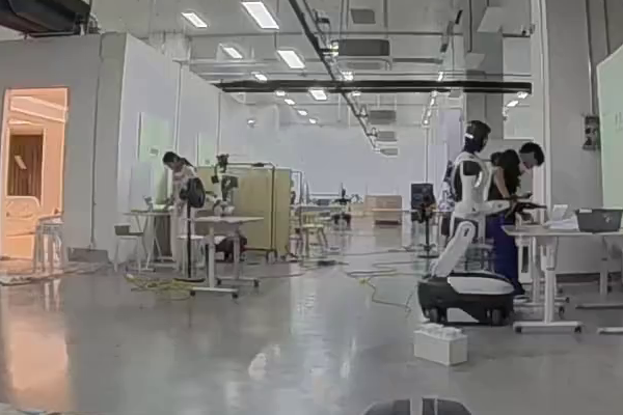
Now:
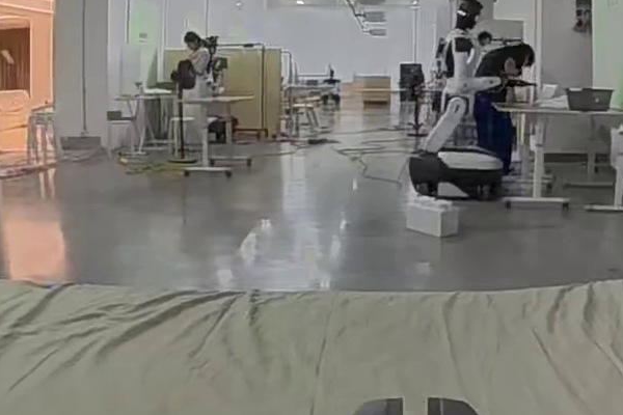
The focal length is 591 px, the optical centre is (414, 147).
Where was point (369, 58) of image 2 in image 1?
[380, 178]
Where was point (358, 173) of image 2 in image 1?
[368, 297]
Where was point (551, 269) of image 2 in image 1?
[563, 397]
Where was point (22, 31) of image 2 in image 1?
[34, 138]
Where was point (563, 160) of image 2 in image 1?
[575, 280]
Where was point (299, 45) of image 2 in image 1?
[310, 164]
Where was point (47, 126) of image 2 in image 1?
[54, 235]
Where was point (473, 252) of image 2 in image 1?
[483, 381]
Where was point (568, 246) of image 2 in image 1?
[580, 372]
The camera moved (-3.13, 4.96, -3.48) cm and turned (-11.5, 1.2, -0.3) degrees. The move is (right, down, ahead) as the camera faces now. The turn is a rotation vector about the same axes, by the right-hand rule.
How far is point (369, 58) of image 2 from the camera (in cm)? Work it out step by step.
In image 1: (380, 178)
Lens distortion: small
With the camera's turn undone = (380, 178) rotated by (11.5, -1.2, 0.3) degrees = (367, 58)
Disparity in x = 367 - 369 = -2 px, too small to triangulate
Depth by eye: about 777.4 cm
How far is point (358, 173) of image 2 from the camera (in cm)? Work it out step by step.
In image 1: (368, 297)
Lens distortion: small
With the camera's turn undone = (368, 297) rotated by (11.5, -1.2, 0.3) degrees = (357, 175)
Disparity in y = 175 - 173 = 2 px, too small to triangulate
Depth by eye: about 569.7 cm
